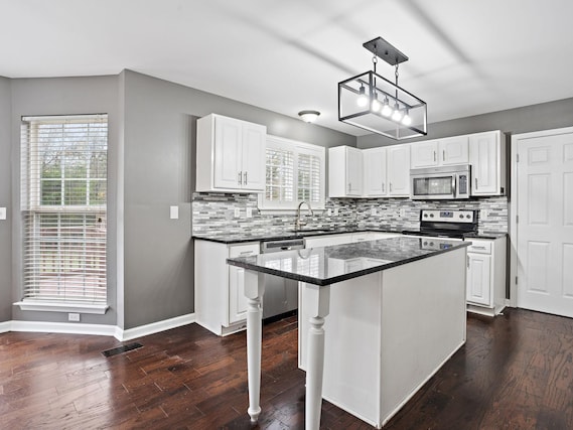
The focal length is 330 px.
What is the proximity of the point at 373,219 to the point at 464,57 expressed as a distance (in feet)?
10.1

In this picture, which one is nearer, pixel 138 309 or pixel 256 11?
pixel 256 11

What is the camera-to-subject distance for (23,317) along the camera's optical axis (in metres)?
3.31

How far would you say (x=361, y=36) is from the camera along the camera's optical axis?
8.05ft

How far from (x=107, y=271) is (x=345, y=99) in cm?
310

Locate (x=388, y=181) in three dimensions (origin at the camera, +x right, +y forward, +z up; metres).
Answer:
(1.53, 4.98, 0.50)

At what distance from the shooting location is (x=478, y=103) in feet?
12.7

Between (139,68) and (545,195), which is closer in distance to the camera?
(139,68)

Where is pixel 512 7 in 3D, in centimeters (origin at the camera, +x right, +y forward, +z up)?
(142, 205, 130)

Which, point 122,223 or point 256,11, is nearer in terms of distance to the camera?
point 256,11

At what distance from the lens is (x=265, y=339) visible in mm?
3061

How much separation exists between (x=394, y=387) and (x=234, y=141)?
2.67 m

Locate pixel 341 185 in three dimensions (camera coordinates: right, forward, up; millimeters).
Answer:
(831, 4966, 435)

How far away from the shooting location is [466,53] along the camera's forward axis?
2686 mm

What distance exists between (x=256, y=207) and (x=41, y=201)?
2.17m

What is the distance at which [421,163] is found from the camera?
4569 mm

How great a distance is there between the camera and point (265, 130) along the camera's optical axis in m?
3.83

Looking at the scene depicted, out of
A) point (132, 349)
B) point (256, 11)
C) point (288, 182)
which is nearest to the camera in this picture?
point (256, 11)

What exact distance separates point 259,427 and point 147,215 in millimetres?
2163

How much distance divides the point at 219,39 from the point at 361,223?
3.85m

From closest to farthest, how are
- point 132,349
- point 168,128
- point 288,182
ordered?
point 132,349, point 168,128, point 288,182

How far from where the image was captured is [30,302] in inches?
130

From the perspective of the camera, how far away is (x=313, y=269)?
1.68 meters
